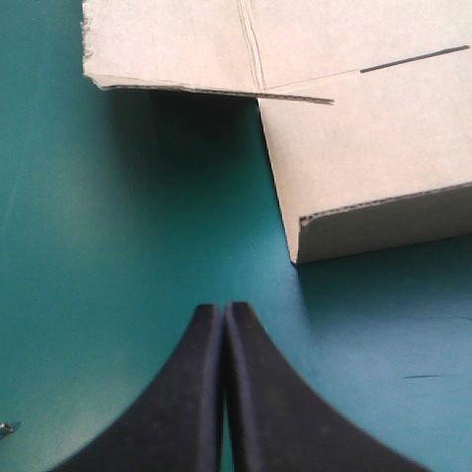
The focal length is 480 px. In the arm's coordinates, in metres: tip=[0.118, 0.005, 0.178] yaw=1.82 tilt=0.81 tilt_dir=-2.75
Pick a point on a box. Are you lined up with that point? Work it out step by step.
Box: at (396, 103)
Where the gripper would land if it went straight down: (260, 383)
Error right in the image: about 0.083 m
Error up in the image: about 0.139 m
Image right, in the arm's axes = (cos(yaw), sin(yaw)) = (cos(1.82), sin(1.82)) = (-0.247, 0.969)
Image up, in the arm's axes = (-sin(yaw), cos(yaw)) = (-0.969, -0.247)
Move = error right * image right + error up * image up = 0.083 * (-0.247, 0.969) + 0.139 * (-0.969, -0.247) = (-0.155, 0.046) m
Goal = tip + move = (0.118, 0.005) + (-0.155, 0.046) = (-0.037, 0.051) m
Distance to move = sqrt((-0.155)^2 + 0.046^2) = 0.162 m
Lined up (within 0.02 m)? 0.162 >= 0.02, so no
